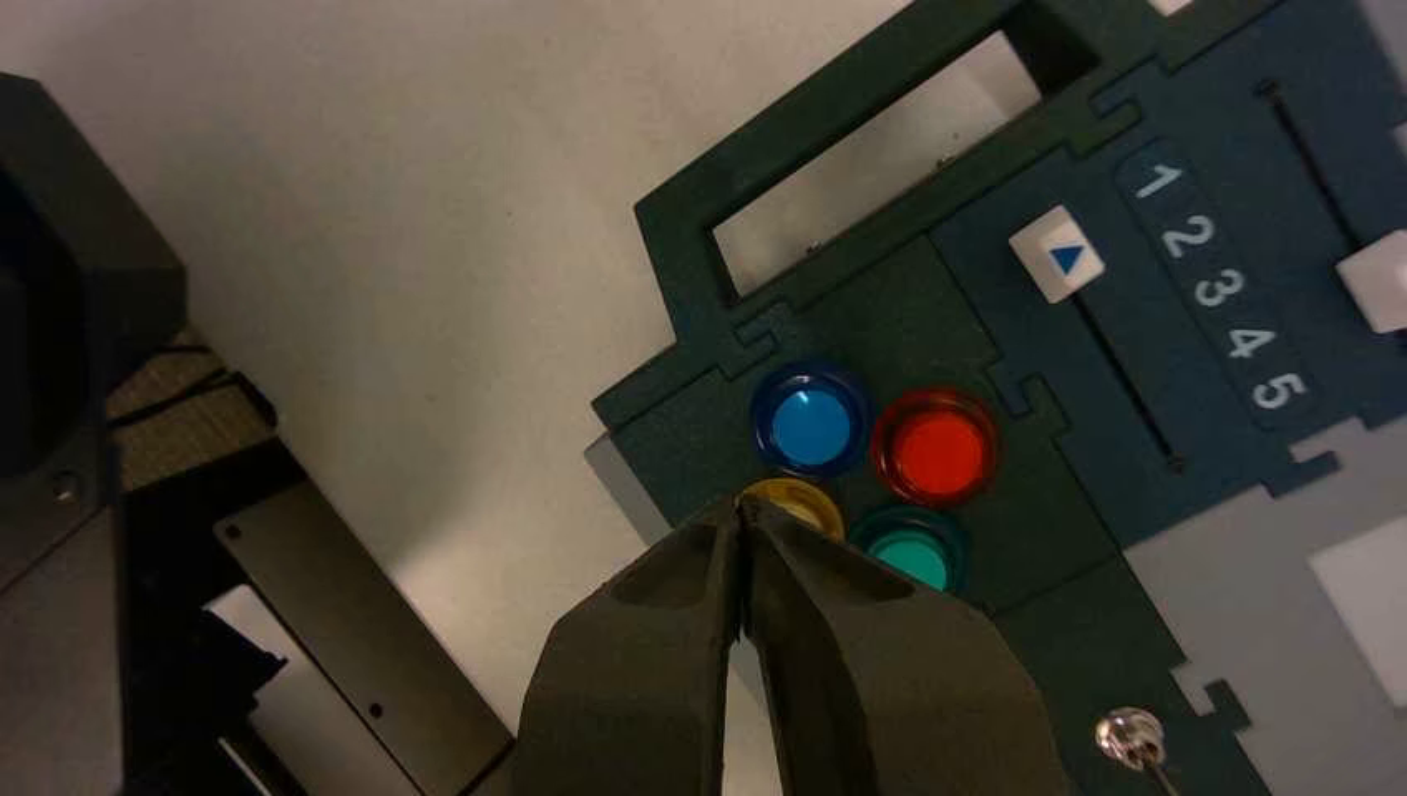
width of the red dome button? I need it in cm. 3.1 cm.
Report the depth value at the red dome button. I need it in cm. 17.7 cm.
